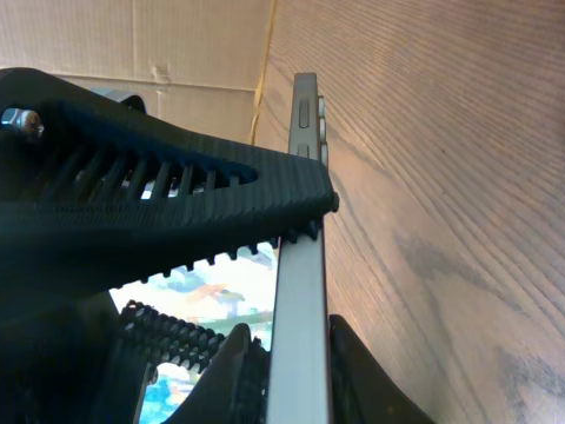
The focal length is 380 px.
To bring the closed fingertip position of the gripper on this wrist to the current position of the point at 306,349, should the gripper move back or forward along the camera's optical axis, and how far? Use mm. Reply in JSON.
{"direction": "back", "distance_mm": 32}

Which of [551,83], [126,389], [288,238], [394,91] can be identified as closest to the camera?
[288,238]

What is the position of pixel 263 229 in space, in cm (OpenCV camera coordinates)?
(-0.3, 0.3, 6.9)

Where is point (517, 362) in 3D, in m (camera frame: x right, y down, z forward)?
(0.129, 0.082, 0.211)

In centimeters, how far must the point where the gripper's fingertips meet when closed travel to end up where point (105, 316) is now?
7.2

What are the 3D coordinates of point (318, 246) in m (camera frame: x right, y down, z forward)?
(0.007, 0.007, 0.075)

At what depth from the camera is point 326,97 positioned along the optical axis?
1.433ft

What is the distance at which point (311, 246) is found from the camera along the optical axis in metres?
0.075

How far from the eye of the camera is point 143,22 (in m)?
0.587

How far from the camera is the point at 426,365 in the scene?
0.921 ft

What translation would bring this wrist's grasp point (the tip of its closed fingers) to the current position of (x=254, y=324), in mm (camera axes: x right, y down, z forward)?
(-77, 285, 990)

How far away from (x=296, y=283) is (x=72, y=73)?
675 millimetres

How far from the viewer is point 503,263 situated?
0.717 feet

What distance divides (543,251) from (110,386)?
0.676 feet

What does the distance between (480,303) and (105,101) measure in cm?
23.3

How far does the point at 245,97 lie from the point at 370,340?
0.498 metres

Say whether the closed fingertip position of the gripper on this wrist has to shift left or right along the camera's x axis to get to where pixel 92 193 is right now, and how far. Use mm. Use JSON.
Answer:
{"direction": "left", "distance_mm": 38}

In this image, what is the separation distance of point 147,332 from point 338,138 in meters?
0.318

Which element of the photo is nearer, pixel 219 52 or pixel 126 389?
pixel 126 389

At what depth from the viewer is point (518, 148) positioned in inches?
8.21

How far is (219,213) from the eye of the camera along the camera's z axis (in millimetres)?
64

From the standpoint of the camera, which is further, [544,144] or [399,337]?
[399,337]

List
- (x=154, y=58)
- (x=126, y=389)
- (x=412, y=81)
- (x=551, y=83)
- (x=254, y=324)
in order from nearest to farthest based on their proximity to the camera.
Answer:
1. (x=126, y=389)
2. (x=551, y=83)
3. (x=412, y=81)
4. (x=154, y=58)
5. (x=254, y=324)

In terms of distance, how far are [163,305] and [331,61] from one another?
2.497 feet

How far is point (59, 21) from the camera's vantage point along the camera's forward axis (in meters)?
0.559

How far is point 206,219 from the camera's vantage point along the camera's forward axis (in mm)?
62

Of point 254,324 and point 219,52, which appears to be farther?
point 254,324
